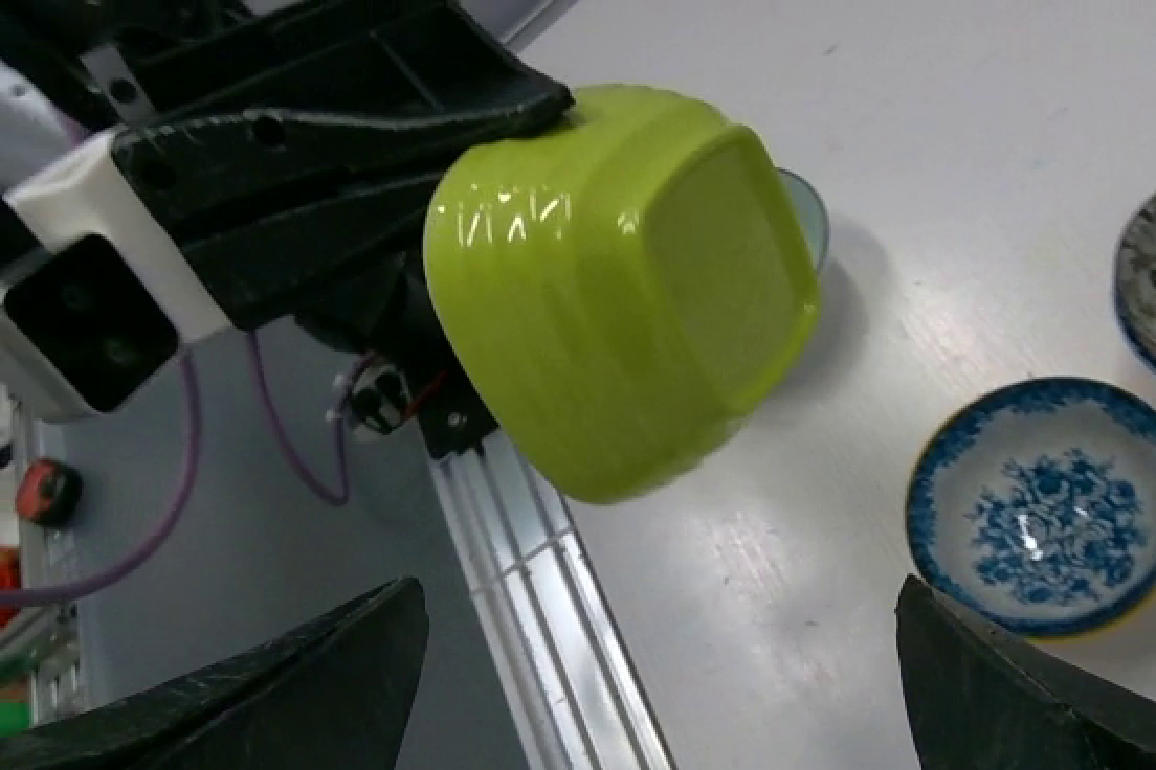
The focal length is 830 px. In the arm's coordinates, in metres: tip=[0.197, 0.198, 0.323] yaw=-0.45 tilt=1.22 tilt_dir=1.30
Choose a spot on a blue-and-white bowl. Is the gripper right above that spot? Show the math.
Blue-and-white bowl: pixel (1050, 492)
Where the gripper would land: (949, 704)
Gap right in the picture ≈ 0.059 m
Gap up in the picture ≈ 0.098 m
Picture right, in the arm's axes = (cos(yaw), sin(yaw)) = (cos(-0.45), sin(-0.45)) = (0.900, -0.435)
Picture up, in the arm's axes = (-sin(yaw), cos(yaw)) = (0.435, 0.900)
Move = gap right · picture right + gap up · picture up = 0.059 · (0.900, -0.435) + 0.098 · (0.435, 0.900) = (0.096, 0.063) m
New position = tip + move = (0.197, 0.198) + (0.096, 0.063) = (0.293, 0.261) m
Distance to move = √(0.096² + 0.063²) = 0.115 m
Lined up (within 0.02 m)? 0.115 ≥ 0.02, so no
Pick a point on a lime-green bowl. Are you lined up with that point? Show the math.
Lime-green bowl: pixel (620, 273)
Where the gripper would land: (949, 704)
Gap right in the picture ≈ -0.009 m
Gap up in the picture ≈ 0.070 m
Picture right, in the arm's axes = (cos(yaw), sin(yaw)) = (cos(-0.45), sin(-0.45)) = (0.900, -0.435)
Picture up, in the arm's axes = (-sin(yaw), cos(yaw)) = (0.435, 0.900)
Move = gap right · picture right + gap up · picture up = -0.009 · (0.900, -0.435) + 0.070 · (0.435, 0.900) = (0.022, 0.067) m
New position = tip + move = (0.197, 0.198) + (0.022, 0.067) = (0.219, 0.265) m
Distance to move = √(0.022² + 0.067²) = 0.071 m
Lined up (within 0.02 m)? 0.071 ≥ 0.02, so no
